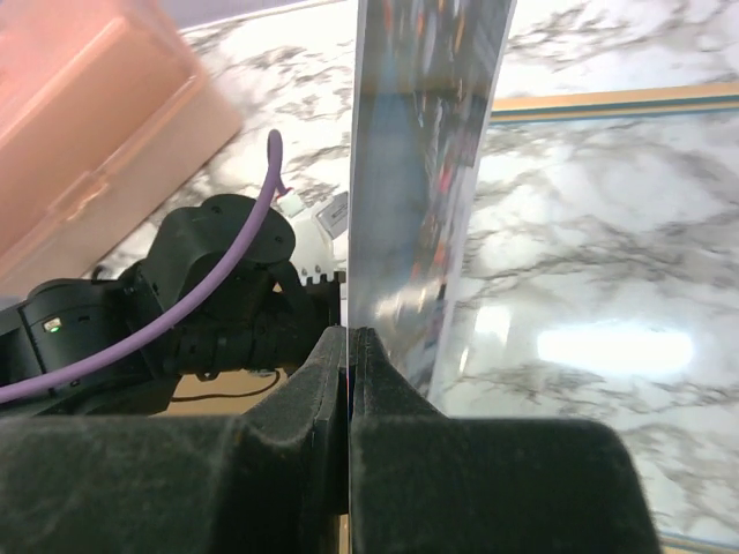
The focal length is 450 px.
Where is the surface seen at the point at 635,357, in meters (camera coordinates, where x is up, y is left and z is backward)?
(-0.072, -0.244, -0.417)

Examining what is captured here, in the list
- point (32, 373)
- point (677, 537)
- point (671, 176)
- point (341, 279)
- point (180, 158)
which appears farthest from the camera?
point (180, 158)

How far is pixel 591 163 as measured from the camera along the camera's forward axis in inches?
18.60

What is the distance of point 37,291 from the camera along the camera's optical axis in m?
0.251

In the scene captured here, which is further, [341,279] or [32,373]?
[341,279]

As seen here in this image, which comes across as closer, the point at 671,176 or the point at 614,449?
the point at 614,449

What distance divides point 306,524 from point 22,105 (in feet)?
1.884

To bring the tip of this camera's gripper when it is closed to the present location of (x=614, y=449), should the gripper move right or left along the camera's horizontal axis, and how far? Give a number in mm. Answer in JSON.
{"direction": "right", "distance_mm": 24}

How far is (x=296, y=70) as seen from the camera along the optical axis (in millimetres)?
633

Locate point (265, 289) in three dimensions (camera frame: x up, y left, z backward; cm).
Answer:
(-0.6, 6.3, -26.5)

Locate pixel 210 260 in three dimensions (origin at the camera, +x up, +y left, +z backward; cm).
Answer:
(1.0, 8.2, -22.8)

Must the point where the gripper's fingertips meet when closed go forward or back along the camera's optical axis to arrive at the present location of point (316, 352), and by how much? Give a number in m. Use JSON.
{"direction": "back", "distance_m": 0.033}

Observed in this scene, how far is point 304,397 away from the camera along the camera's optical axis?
3.47 inches

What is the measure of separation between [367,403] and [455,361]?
1.308 feet

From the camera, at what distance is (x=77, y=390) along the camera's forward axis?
22.4 cm

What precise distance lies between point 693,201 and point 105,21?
605mm

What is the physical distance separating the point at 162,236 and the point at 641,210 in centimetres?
43.4

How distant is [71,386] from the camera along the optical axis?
0.225 metres

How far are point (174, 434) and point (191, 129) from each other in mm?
617

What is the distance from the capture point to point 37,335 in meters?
0.236

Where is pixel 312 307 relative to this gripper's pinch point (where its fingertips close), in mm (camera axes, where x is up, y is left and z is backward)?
(0, 36, -172)

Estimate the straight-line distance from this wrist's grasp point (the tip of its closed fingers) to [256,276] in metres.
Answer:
0.119

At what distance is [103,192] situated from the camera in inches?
21.79

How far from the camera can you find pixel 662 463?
39.2 cm

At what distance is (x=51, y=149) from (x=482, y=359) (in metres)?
0.516

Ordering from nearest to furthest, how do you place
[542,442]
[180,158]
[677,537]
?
1. [542,442]
2. [677,537]
3. [180,158]

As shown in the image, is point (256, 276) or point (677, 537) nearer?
point (256, 276)
